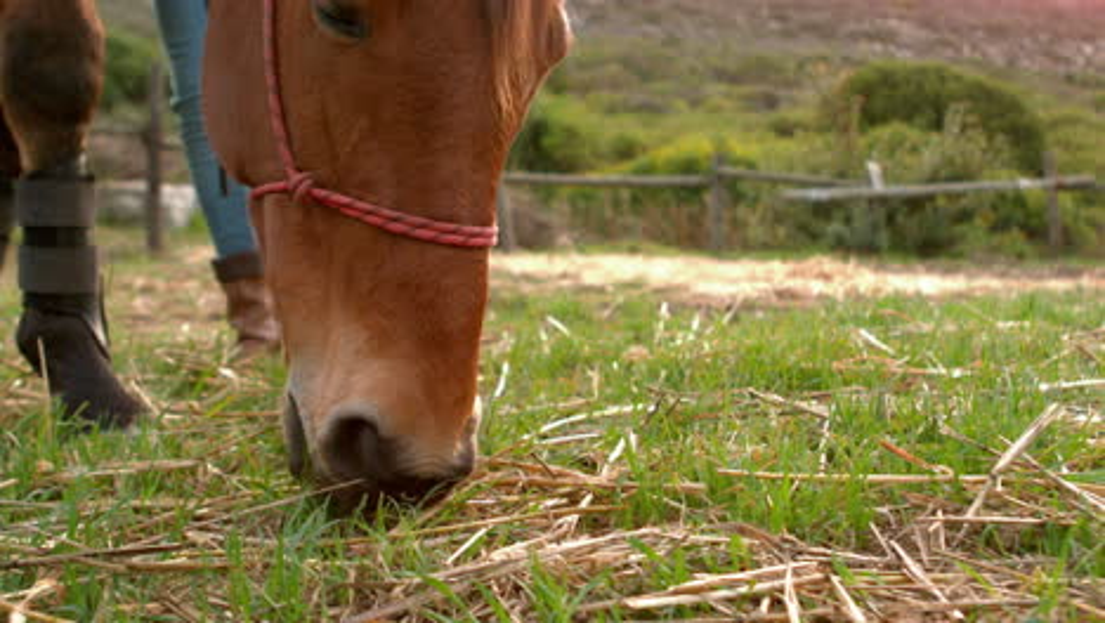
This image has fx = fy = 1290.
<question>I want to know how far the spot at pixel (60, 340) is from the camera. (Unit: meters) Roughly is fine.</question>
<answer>2.81 meters</answer>
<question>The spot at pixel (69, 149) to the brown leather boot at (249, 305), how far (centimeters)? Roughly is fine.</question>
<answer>67 centimeters</answer>
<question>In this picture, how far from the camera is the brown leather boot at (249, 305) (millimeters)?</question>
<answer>3348 millimeters</answer>
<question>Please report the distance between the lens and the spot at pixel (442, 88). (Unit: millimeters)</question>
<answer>2374 millimeters</answer>
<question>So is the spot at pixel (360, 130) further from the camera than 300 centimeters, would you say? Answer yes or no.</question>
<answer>No</answer>
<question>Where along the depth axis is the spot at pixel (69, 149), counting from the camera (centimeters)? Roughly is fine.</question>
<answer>284 centimeters</answer>
